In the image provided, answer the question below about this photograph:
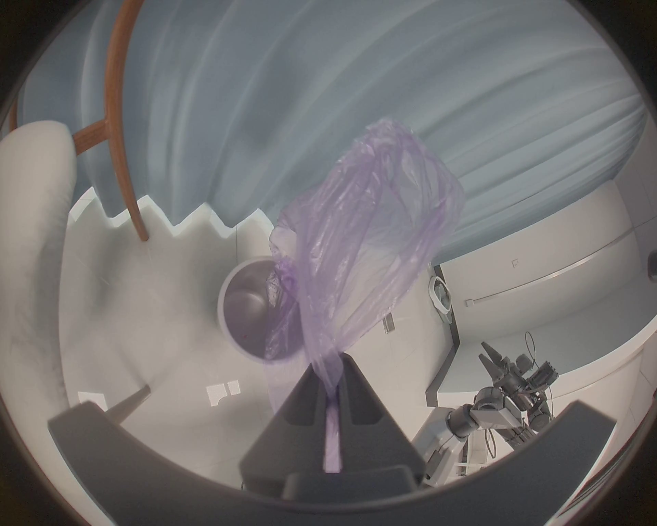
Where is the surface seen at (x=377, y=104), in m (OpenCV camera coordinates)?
(0.103, -0.343, 0.295)

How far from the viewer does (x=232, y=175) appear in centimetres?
39.1

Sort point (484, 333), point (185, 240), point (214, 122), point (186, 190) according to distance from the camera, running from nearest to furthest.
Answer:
point (214, 122), point (186, 190), point (185, 240), point (484, 333)

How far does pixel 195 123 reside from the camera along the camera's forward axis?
0.213 metres

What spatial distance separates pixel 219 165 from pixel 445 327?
2.176 m

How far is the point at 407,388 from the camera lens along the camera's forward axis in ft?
2.993

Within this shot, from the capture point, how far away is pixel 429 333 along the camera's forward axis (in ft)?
4.361

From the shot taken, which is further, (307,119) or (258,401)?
(258,401)

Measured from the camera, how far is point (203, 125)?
0.770ft

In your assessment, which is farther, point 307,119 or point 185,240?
point 185,240

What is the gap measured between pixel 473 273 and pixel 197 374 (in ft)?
7.477

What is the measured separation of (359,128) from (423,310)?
1446 mm

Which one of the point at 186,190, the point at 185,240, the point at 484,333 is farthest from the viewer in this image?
the point at 484,333

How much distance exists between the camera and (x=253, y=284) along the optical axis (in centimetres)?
49.9

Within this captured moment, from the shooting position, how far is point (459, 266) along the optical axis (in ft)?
5.633

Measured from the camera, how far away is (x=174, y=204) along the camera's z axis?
0.347m

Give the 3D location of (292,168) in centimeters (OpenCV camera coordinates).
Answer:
(-10.5, -26.2, 44.9)

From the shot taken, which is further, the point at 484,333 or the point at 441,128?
the point at 484,333

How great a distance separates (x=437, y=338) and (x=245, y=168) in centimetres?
182.4

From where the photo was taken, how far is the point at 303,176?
1.585ft

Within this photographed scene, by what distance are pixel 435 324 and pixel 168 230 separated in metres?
1.925

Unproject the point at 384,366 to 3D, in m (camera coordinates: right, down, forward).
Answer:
(0.290, 0.550, 0.843)

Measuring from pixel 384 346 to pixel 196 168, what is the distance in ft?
3.542
